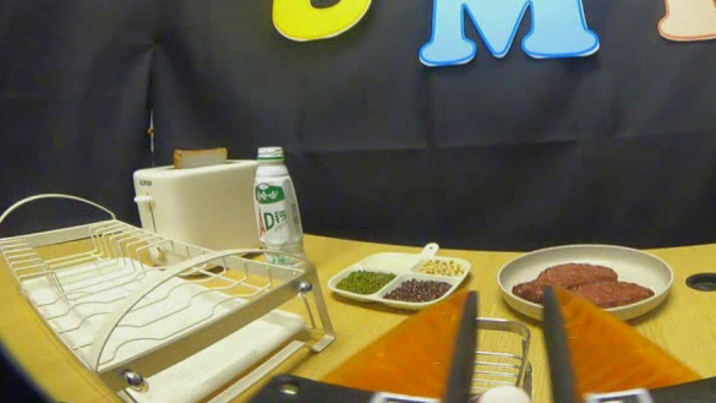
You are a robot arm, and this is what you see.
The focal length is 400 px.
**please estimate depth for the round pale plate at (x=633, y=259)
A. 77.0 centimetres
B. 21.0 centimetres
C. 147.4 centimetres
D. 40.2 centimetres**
D

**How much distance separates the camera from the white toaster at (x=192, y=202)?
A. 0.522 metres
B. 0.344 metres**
A

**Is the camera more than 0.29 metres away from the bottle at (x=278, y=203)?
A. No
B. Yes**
B

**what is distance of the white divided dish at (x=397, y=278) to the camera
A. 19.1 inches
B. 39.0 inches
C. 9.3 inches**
A

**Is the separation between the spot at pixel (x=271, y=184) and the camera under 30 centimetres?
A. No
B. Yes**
A

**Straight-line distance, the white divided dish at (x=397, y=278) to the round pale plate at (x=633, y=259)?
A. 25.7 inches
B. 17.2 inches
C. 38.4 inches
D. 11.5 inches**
D

